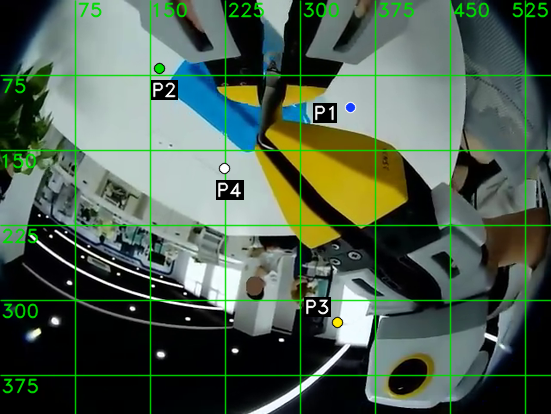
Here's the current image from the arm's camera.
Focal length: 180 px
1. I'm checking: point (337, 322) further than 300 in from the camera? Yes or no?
No.
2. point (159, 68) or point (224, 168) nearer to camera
point (159, 68)
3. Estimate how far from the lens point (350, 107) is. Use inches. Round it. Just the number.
9
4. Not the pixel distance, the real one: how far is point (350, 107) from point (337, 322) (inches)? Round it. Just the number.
172
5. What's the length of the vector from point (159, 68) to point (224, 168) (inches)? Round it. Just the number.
12
